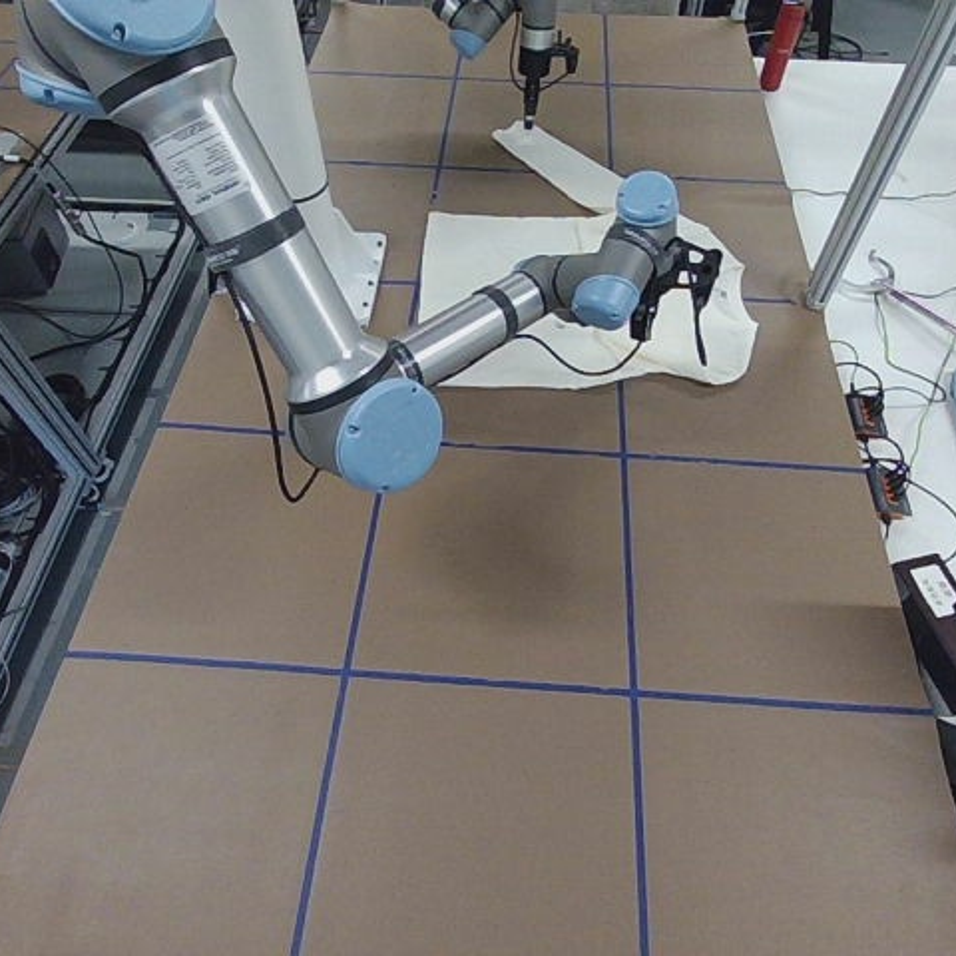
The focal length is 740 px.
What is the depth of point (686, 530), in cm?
115.7
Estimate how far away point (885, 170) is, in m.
1.18
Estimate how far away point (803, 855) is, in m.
0.89
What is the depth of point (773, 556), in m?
1.13
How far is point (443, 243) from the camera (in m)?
1.56
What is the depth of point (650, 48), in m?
2.05
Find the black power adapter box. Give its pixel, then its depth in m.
(931, 590), 1.139 m
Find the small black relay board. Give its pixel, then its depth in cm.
(867, 411), 138.2 cm
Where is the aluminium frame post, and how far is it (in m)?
(943, 38), 1.017 m
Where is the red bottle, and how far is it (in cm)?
(787, 32), 197.9 cm
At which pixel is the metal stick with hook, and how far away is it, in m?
(887, 285), 1.629 m
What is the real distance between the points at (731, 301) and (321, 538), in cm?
91.5
